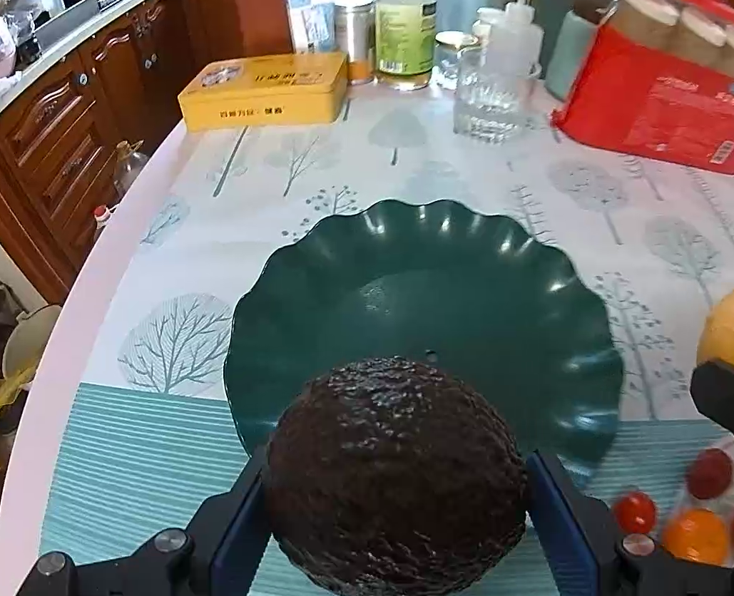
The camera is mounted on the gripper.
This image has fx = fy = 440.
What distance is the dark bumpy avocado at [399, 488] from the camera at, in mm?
75
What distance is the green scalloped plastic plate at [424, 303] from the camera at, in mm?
291
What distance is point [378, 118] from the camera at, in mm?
454
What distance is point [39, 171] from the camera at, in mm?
948
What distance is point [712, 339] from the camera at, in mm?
106
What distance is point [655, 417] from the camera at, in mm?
239
